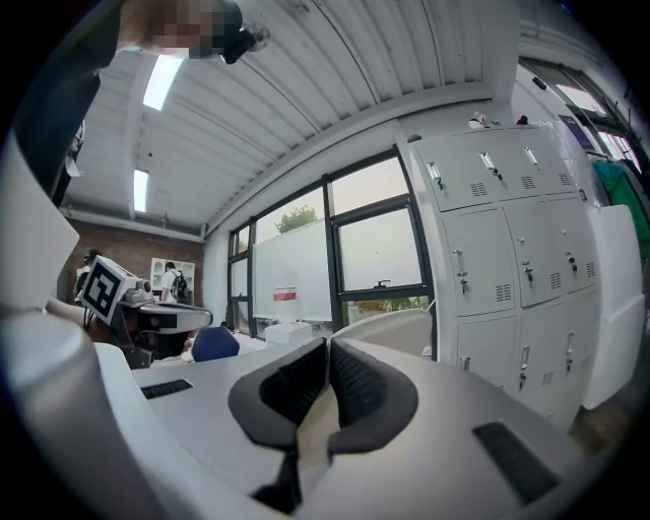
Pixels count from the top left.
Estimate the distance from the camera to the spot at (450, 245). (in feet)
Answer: 1.9 ft
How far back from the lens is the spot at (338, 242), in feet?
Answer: 5.7 ft
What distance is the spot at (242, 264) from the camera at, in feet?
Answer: 9.3 ft
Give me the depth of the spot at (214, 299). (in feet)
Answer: 9.1 ft
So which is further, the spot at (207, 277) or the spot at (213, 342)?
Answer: the spot at (207, 277)
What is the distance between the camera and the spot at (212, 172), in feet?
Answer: 6.2 ft
